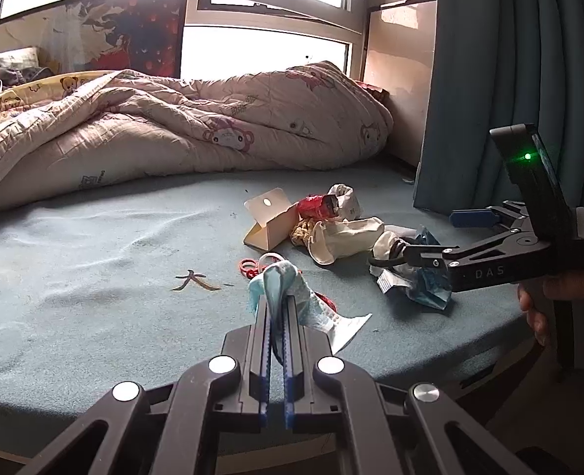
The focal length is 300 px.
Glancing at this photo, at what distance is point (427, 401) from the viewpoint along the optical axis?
0.063 meters

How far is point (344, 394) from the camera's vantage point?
0.068 m

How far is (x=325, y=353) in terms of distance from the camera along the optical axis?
0.292 feet

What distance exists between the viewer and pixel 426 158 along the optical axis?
50.3 cm

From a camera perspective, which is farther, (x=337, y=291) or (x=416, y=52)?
(x=416, y=52)

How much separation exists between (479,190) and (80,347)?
62.4 cm

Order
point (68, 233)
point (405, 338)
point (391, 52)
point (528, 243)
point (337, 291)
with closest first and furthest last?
point (528, 243)
point (405, 338)
point (337, 291)
point (68, 233)
point (391, 52)

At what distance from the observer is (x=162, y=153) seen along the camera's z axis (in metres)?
0.526

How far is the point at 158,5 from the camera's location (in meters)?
0.657

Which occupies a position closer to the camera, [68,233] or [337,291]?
[337,291]

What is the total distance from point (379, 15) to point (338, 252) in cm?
90.8

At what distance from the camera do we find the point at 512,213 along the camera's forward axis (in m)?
0.231

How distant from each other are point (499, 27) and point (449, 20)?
0.097 metres

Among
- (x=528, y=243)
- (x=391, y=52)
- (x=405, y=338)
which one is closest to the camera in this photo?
(x=528, y=243)

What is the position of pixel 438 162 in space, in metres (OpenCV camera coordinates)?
(0.266, -0.135, 0.497)

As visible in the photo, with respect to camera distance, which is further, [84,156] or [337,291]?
[84,156]

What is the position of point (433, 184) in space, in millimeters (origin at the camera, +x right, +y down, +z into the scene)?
(264, -98, 520)

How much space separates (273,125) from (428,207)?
1.177ft

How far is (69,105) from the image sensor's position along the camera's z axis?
0.418 m

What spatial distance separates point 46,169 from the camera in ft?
1.279

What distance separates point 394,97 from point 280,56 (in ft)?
1.320

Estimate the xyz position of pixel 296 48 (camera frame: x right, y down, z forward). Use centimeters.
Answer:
(2.2, -64.6, 90.2)

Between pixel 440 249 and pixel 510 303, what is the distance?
173 millimetres
